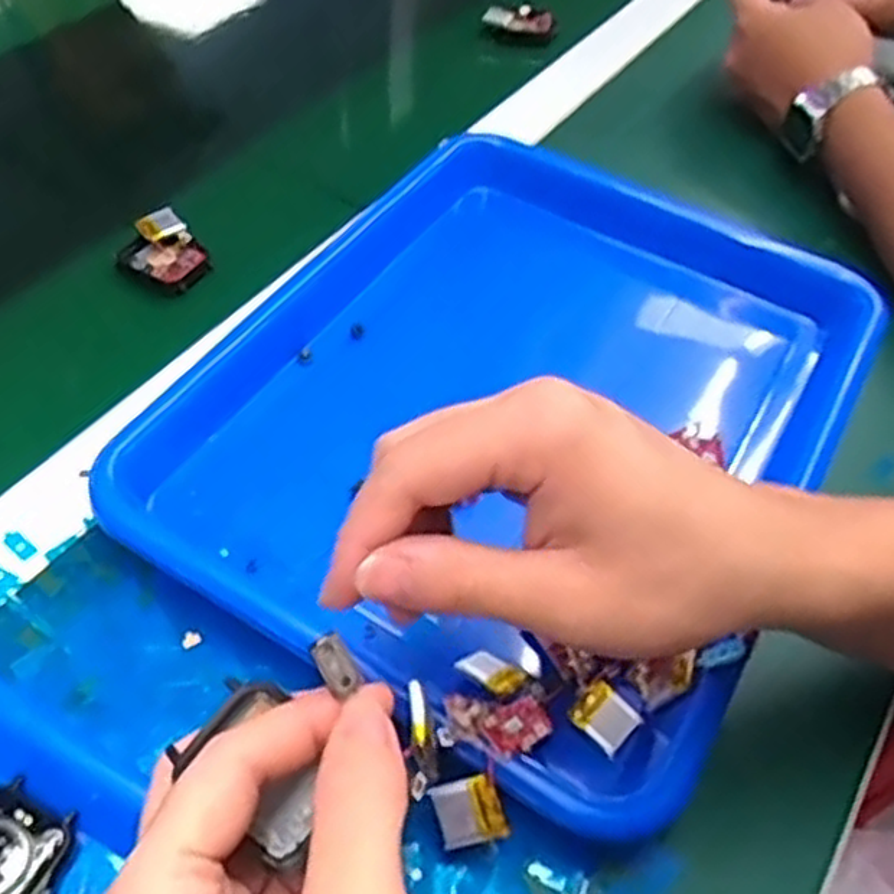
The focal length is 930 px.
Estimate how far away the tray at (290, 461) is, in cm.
43.0
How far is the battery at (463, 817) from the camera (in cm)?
29.9
